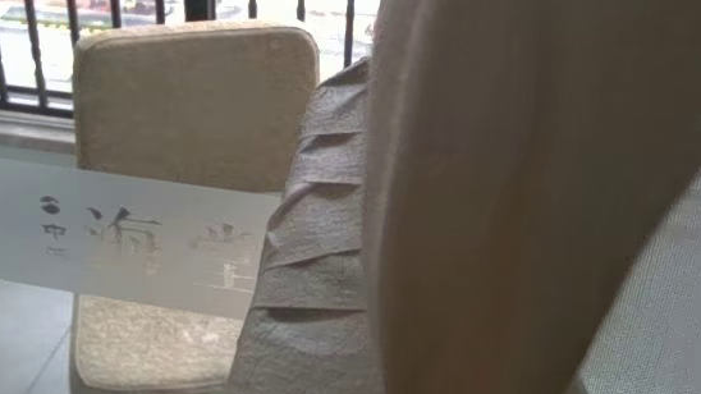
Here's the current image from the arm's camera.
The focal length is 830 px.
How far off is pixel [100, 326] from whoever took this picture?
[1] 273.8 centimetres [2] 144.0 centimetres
2
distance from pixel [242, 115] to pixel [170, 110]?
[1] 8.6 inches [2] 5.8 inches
2
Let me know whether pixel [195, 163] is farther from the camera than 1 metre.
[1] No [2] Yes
2
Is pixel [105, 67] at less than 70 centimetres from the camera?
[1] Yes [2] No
2
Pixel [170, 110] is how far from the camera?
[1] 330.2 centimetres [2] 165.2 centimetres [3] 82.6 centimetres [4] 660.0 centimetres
2
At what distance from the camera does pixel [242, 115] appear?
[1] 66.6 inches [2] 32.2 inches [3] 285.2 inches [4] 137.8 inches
1
